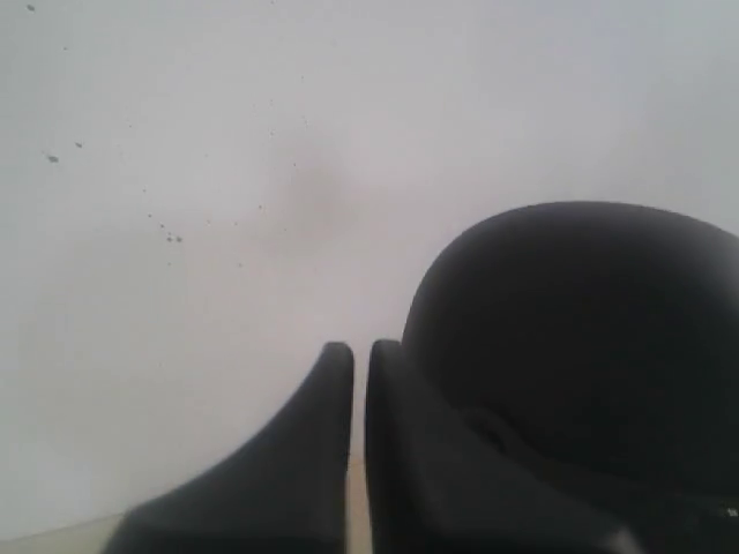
pixel <82, 523> vs pixel <616, 154> closest: pixel <82, 523>
farther item, pixel <42, 227> vs pixel <210, 441>: pixel <210, 441>
depth at pixel <187, 301> (millimeters): 640
measured depth of pixel <154, 95> (millimeters): 570
